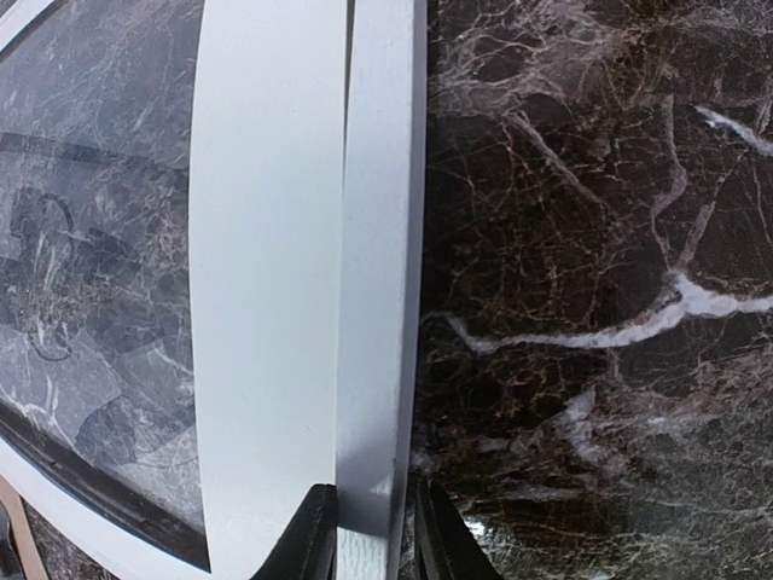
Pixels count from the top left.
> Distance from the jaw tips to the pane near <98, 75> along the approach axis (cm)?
Roughly 10.8 centimetres.
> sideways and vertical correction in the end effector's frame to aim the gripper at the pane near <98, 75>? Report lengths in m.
Move the gripper 0.128 metres left and 0.115 metres up.
